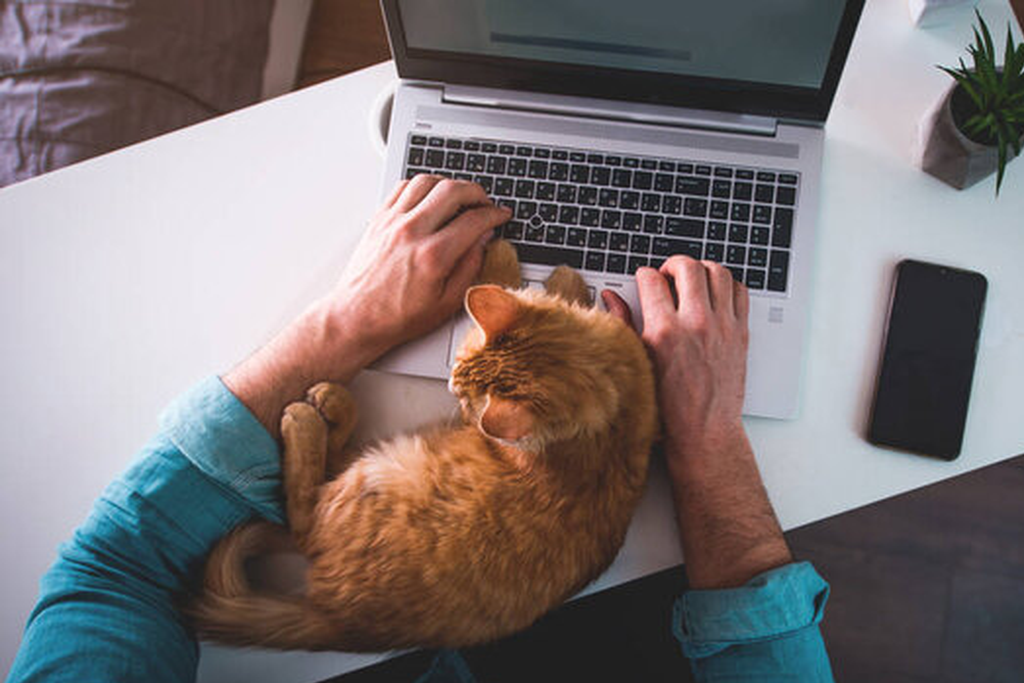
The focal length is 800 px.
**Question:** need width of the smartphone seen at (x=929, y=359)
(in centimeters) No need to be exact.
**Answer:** Around 7cm across.

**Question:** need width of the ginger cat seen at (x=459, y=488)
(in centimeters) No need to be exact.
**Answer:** Around 23cm across.

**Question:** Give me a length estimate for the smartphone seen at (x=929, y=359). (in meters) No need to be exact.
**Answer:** 0.15m end to end.

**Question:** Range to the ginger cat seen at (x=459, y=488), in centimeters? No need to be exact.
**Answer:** I'd say 61cm.

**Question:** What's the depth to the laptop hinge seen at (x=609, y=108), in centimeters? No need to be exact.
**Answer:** I'd estimate 64cm.

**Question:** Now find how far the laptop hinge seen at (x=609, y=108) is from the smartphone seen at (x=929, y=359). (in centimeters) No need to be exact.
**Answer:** roughly 32cm

